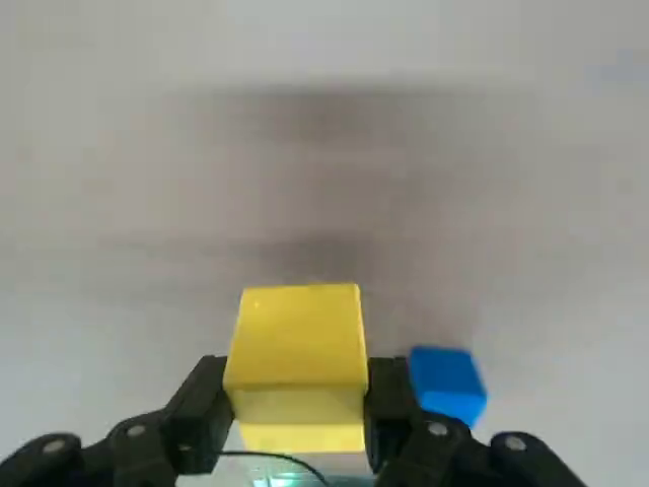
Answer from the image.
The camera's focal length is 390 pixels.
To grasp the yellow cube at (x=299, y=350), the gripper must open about 4 centimetres.
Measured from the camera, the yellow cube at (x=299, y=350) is 13 centimetres away.
